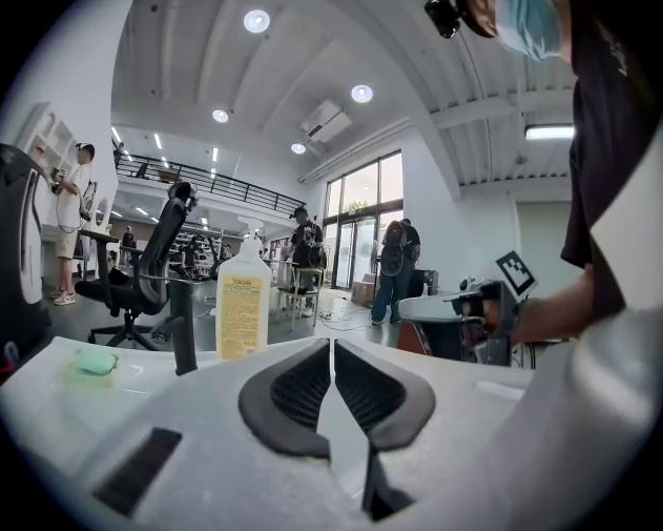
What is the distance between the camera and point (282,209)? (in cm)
636 cm
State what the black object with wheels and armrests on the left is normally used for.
sitting on
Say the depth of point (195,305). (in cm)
178 cm
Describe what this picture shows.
A wide-angle view past black gripper jaws shows a white surface with a pump bottle and a green bar on it, with several people and office chairs in a bright, high-ceilinged room behind.
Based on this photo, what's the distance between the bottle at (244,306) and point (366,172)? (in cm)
592 cm
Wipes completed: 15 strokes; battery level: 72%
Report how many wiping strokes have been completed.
15 wiping strokes have been completed.
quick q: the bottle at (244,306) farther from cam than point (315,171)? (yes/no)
No
